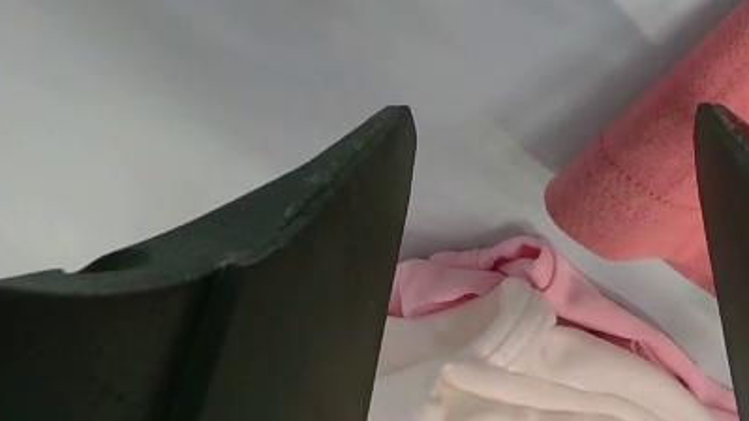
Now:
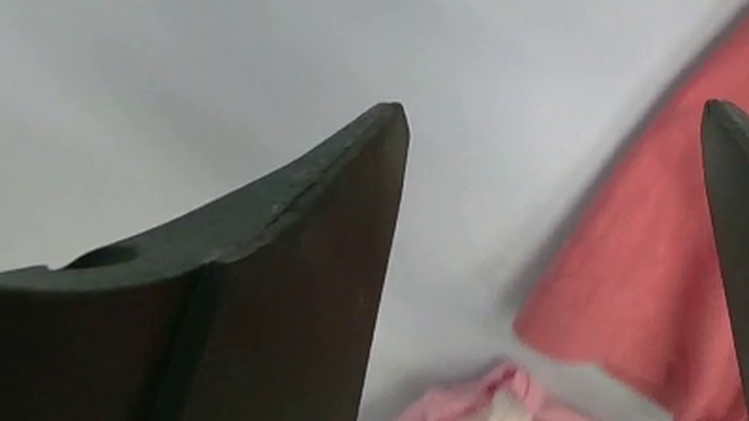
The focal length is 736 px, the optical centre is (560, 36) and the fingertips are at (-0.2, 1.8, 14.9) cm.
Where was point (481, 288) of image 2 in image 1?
[500, 135]
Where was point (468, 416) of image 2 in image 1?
[463, 306]
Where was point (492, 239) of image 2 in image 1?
[515, 83]
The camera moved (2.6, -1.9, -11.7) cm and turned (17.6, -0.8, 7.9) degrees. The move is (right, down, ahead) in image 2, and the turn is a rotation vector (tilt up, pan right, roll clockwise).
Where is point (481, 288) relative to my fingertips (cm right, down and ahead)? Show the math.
In image 1: (500, 135)
Lens distortion: small
With the camera's turn undone = (500, 135) rotated by (-17.6, 0.8, -7.9) degrees = (537, 390)
Shift in y = 390 − 288 = 102 px
Pixels from centre = 390 − 36 = 354 px
Depth = (focal length × move down − pixels from centre × move ahead) ÷ shift = (736 × (-1.9) − 354 × (-11.7)) ÷ 102 = (-1398.4 − (-4141.8)) ÷ 102 = 2743.4 ÷ 102 = 26.9 cm
Right of the camera = (x − centre x) × depth ÷ focal length = (481 − 560) × 26.9 ÷ 736 = -2.9 cm
Down from the camera = (y − centre y) × depth ÷ focal length = (288 − 36) × 26.9 ÷ 736 = 9.2 cm
From the fingertips = (right, down, depth) − fingertips = (-2.9, 9.2, 26.9) − (-0.2, 1.8, 14.9) = (-2.7, 7.4, 12.0) cm
If I closed now, would that point be between the fingertips? no
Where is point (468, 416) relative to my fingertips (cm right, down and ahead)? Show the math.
In image 1: (463, 306)
Lens distortion: small
With the camera's turn undone = (463, 306) rotated by (-17.6, 0.8, -7.9) degrees = (519, 618)
Shift in y = 618 − 416 = 202 px
Pixels from centre = 618 − 36 = 582 px
Depth = (focal length × move down − pixels from centre × move ahead) ÷ shift = (736 × (-1.9) − 582 × (-11.7)) ÷ 202 = (-1398.4 − (-6809.4)) ÷ 202 = 5411 ÷ 202 = 26.8 cm
Right of the camera ≈ -3.4 cm
Down from the camera ≈ 14.0 cm
From the fingertips = (right, down, depth) − fingertips = (-3.4, 14.0, 26.8) − (-0.2, 1.8, 14.9) = (-3.2, 12.2, 11.9) cm
If I closed now, would that point be between the fingertips? no
